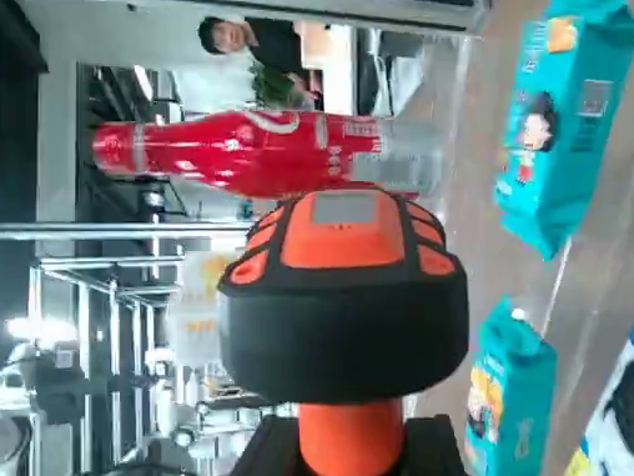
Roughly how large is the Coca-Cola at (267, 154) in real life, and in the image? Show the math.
Physical size ≈ 18.9 cm
Endpoints: (95, 154), (441, 154)
Size in pixels = 441 - 95 = 346 px
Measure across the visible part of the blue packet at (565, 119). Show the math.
Physical size ≈ 5.0 cm
Endpoints: (509, 108), (609, 128)
Size in pixels = √((609 - 509)² + (128 - 108)²) = 102 px
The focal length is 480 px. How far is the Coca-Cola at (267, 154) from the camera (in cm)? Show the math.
Distance = focal length · physical size / size in pixels = 480 · 18.9 / 346 = 26.2 cm
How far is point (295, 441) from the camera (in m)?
0.126
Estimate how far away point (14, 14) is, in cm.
457.7
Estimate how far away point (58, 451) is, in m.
3.803
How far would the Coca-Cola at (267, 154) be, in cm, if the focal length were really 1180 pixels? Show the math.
Distance = focal length · physical size / size in pixels = 1180 · 18.9 / 346 = 64.5 cm
